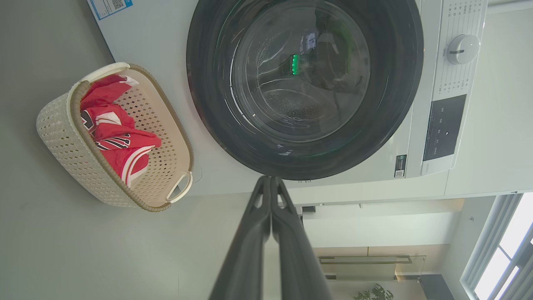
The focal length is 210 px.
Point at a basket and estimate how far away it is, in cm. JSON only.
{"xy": [143, 101], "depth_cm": 47.1}
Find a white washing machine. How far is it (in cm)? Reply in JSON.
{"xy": [317, 86], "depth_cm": 50.7}
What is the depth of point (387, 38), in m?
0.397
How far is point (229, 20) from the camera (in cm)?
42.3
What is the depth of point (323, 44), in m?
0.465
